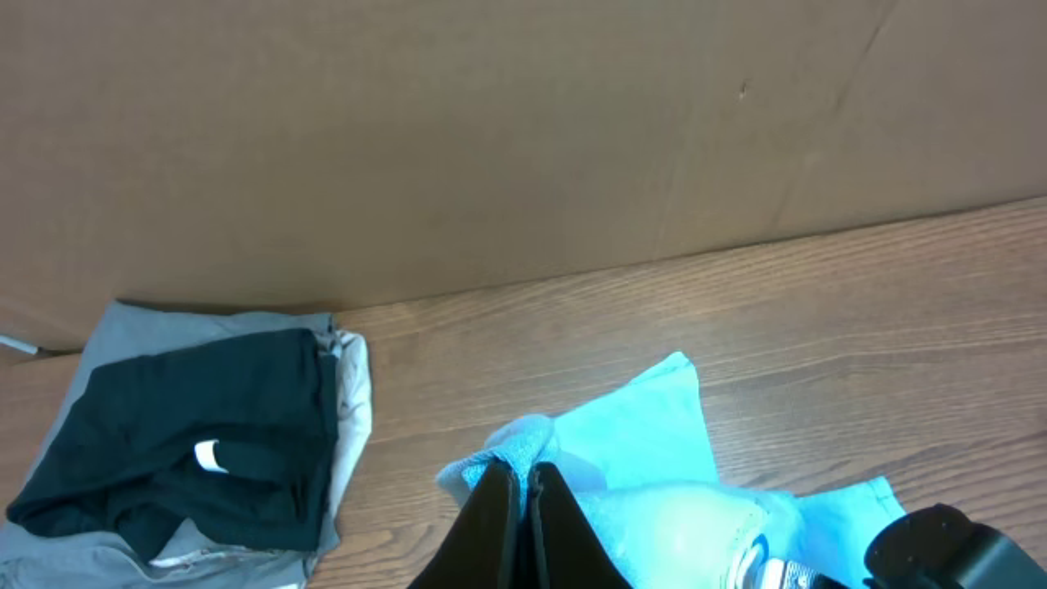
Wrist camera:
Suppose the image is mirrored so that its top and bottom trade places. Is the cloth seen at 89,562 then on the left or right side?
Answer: left
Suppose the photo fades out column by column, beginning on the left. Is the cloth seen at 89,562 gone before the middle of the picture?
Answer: yes
